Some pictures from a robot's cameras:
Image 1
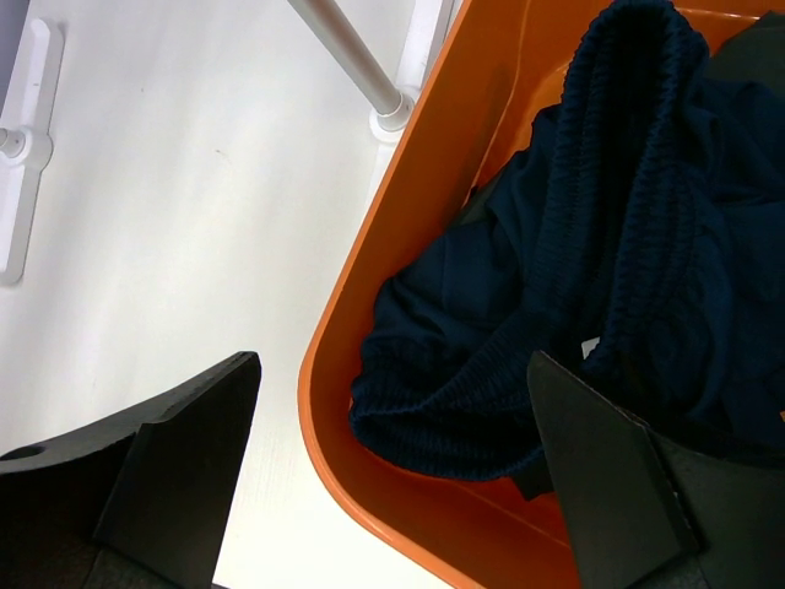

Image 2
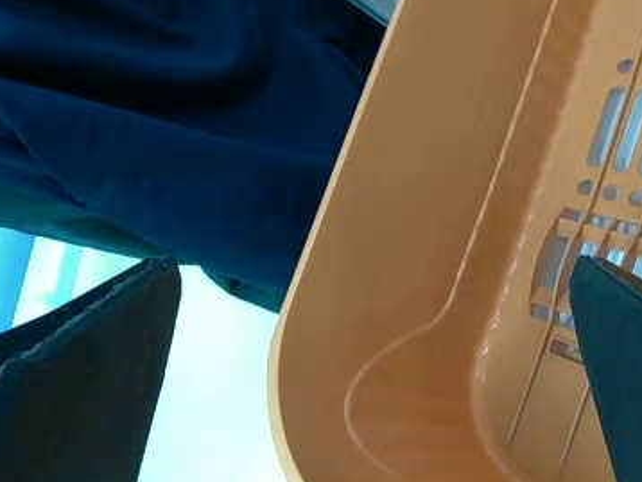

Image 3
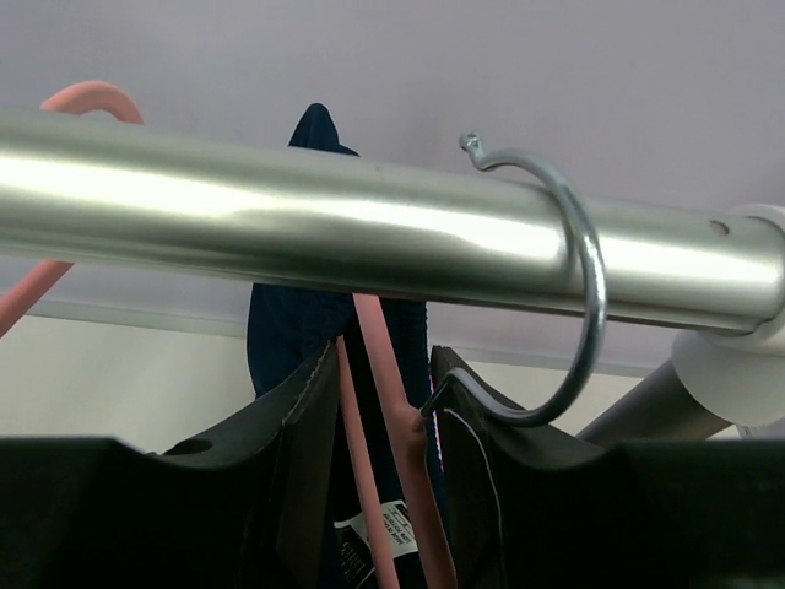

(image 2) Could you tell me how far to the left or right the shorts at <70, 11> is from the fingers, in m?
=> 0.157 metres left
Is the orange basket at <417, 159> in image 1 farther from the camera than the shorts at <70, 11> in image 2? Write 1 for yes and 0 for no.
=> 0
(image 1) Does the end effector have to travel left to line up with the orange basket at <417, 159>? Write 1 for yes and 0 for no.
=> 0
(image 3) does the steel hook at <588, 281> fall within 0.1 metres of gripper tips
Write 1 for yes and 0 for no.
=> 1
